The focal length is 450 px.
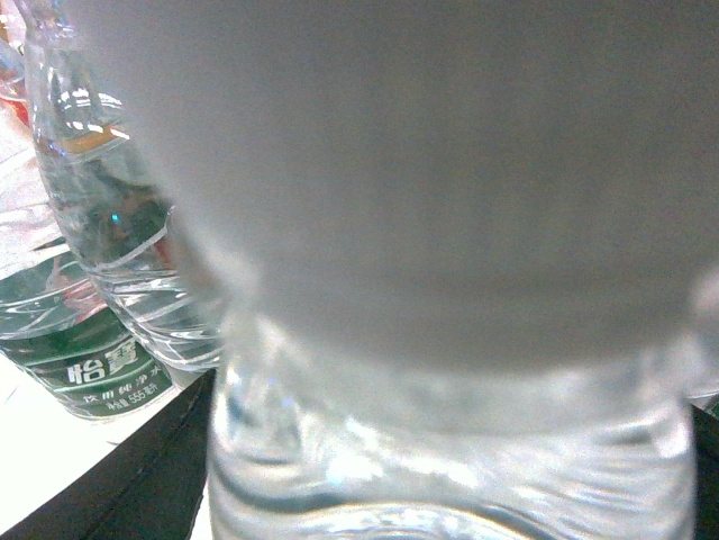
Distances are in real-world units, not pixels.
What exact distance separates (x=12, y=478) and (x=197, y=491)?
0.711 ft

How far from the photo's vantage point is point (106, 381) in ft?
0.528

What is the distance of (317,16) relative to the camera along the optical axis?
165mm

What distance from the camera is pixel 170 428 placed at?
78mm

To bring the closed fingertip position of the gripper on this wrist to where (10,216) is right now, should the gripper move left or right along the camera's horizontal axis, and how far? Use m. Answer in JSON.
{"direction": "left", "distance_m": 0.109}

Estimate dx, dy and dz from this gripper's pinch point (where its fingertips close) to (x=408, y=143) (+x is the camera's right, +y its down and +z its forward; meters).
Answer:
(0.007, -0.078, 0.081)

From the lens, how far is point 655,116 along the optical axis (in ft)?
0.527

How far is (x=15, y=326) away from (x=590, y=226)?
0.675 feet

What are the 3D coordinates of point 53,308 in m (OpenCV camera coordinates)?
(-0.098, 0.009, 0.137)

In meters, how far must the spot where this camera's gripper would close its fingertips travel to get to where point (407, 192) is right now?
0.105

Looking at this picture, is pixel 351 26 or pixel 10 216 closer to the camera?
pixel 10 216

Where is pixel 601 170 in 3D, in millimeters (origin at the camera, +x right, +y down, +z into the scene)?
(89, -42, 171)

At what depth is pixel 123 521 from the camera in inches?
2.53

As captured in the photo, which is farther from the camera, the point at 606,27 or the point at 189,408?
the point at 606,27

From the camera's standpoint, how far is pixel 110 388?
16.4 centimetres

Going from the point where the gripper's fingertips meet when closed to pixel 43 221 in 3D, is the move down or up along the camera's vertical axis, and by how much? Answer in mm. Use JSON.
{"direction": "up", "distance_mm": 39}

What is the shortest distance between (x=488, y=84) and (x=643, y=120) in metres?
0.058

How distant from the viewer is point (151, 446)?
0.241ft

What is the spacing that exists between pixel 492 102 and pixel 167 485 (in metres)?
0.159

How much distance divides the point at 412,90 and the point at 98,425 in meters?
0.188

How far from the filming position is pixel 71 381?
6.15 inches

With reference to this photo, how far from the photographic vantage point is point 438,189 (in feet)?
0.608

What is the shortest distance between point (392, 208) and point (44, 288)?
0.126 m

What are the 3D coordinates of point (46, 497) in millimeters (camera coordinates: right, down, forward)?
(-162, 109, 221)

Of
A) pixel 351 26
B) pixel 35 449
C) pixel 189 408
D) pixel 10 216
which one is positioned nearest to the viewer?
pixel 189 408

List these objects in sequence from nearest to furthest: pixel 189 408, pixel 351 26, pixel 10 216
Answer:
pixel 189 408, pixel 10 216, pixel 351 26

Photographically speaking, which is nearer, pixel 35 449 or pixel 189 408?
pixel 189 408
